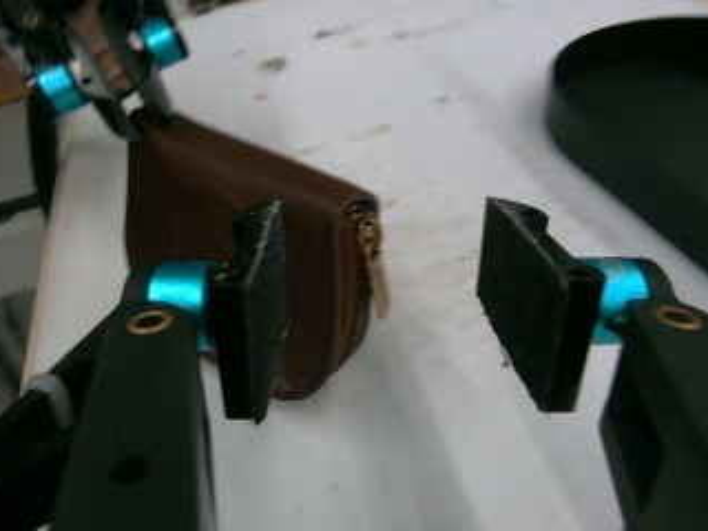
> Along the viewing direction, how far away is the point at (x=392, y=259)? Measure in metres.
0.229 m.
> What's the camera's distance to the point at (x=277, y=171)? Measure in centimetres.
Its depth is about 15.1 cm.
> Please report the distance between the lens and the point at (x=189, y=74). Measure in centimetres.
Estimated at 40.8 cm.
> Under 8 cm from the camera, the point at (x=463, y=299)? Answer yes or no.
no
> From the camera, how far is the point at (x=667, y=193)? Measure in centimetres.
20.7 cm from the camera.
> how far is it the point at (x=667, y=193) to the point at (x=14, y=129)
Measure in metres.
2.226 m
